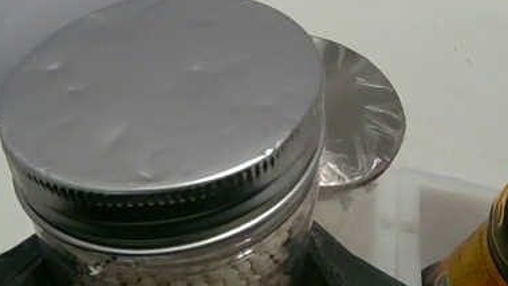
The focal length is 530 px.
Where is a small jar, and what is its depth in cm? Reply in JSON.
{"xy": [162, 118], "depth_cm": 8.4}
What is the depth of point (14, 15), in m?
0.347
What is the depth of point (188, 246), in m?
0.085
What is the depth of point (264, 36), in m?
0.098
